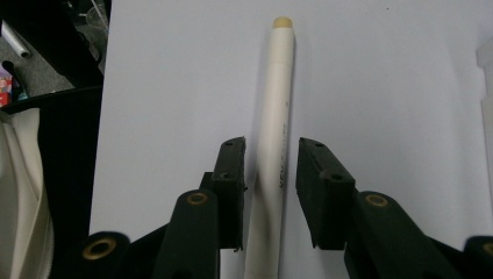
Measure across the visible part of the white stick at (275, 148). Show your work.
Real size: about 1.2 cm
Opposite edges: (258, 147), (285, 149)
Size in the image = sqrt((285 - 258)^2 + (149 - 147)^2) = 27 px
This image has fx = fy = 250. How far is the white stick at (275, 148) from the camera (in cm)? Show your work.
Depth = focal length * real size / size in the image = 250 * 1.2 / 27 = 11.1 cm
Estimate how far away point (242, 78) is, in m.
0.13
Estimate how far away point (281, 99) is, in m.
0.12
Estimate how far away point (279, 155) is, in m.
0.11
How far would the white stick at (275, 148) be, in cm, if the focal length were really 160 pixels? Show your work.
Depth = focal length * real size / size in the image = 160 * 1.2 / 27 = 7.1 cm
